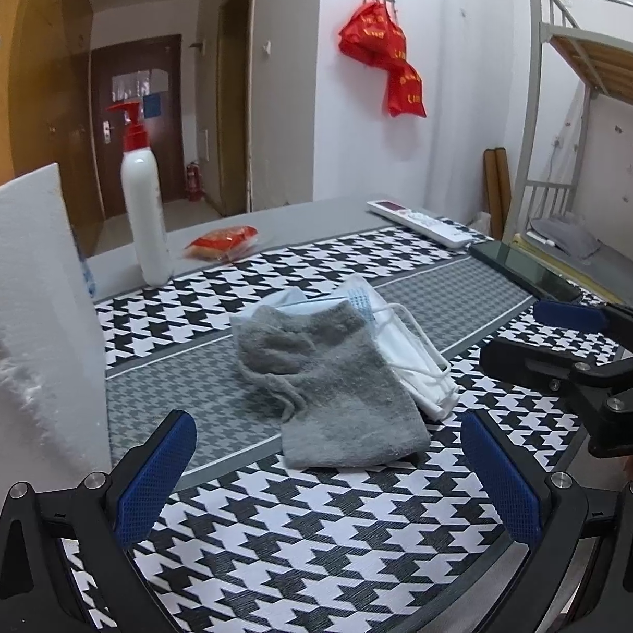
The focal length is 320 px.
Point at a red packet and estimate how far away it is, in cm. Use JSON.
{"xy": [223, 239], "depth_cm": 36.0}
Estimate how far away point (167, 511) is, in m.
0.13
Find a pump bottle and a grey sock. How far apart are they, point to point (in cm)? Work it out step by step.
Pump bottle: at (145, 199), depth: about 26.0 cm
Grey sock: at (330, 378), depth: about 18.1 cm
Difference in the image plane: about 23.2 cm
Depth difference = 26.0 - 18.1 = 7.9 cm
Total distance = sqrt(difference in the image plane^2 + depth difference^2) = sqrt(23.2^2 + 7.9^2) = 24.5 cm
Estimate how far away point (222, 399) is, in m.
0.20
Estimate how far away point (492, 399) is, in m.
0.20
